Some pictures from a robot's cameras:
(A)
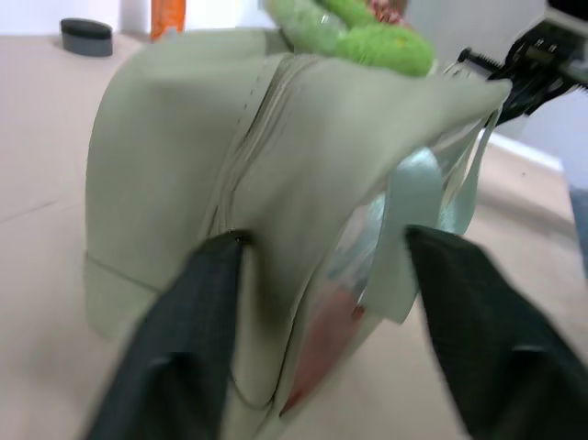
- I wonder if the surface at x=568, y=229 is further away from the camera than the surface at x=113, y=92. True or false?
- True.
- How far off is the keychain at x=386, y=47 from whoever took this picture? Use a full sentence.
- The camera sees the keychain at x=386, y=47 at a depth of 11.7 cm.
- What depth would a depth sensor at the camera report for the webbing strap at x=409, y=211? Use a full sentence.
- Measured from the camera, the webbing strap at x=409, y=211 is 10.7 cm away.
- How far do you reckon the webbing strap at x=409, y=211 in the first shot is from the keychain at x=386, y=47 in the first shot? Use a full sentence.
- Measured point to point, the webbing strap at x=409, y=211 in the first shot and the keychain at x=386, y=47 in the first shot are 5.5 cm apart.
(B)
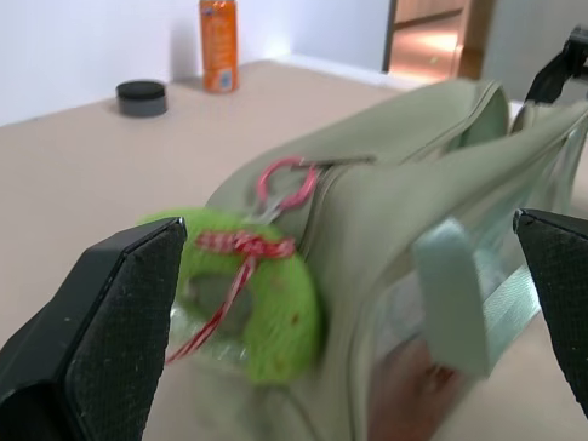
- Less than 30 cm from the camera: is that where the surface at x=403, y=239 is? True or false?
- True.
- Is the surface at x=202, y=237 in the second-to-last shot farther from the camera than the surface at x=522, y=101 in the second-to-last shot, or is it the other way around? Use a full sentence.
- Of the surface at x=202, y=237 in the second-to-last shot and the surface at x=522, y=101 in the second-to-last shot, the one with the larger depth is the surface at x=522, y=101 in the second-to-last shot.
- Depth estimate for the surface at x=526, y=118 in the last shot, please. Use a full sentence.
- The surface at x=526, y=118 in the last shot has a depth from the camera of 23.2 cm.
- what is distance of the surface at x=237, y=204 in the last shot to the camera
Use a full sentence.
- The camera is separated from the surface at x=237, y=204 in the last shot by 17.3 cm.
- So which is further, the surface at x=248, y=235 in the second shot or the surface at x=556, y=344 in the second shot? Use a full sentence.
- Of the surface at x=248, y=235 in the second shot and the surface at x=556, y=344 in the second shot, the more remote from the camera is the surface at x=248, y=235 in the second shot.
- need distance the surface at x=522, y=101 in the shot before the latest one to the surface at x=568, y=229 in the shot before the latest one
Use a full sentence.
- The actual distance between the surface at x=522, y=101 in the shot before the latest one and the surface at x=568, y=229 in the shot before the latest one is close to 24.5 cm.
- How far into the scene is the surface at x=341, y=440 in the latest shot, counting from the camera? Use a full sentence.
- The scene depth at the surface at x=341, y=440 in the latest shot is 16.9 cm.
